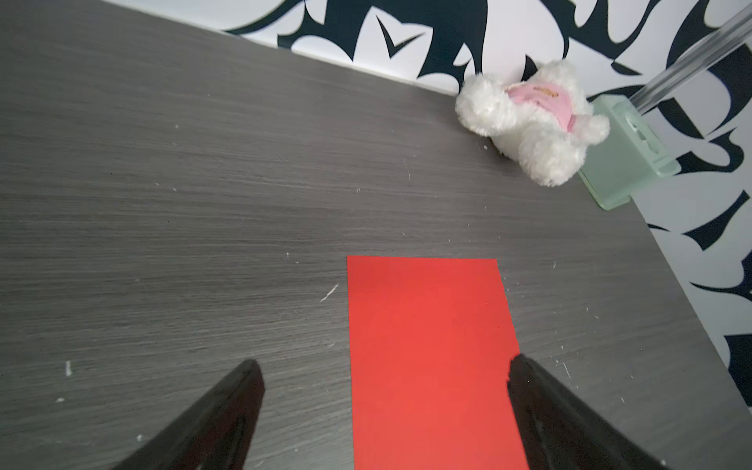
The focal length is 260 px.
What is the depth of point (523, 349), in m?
0.322
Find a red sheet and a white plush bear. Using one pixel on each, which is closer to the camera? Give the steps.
Red sheet: pixel (434, 348), depth ≈ 28.3 cm
White plush bear: pixel (541, 126), depth ≈ 37.4 cm
Depths: 28.3 < 37.4
Closer to the camera: red sheet
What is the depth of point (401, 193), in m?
0.355
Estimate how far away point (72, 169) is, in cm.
23.1
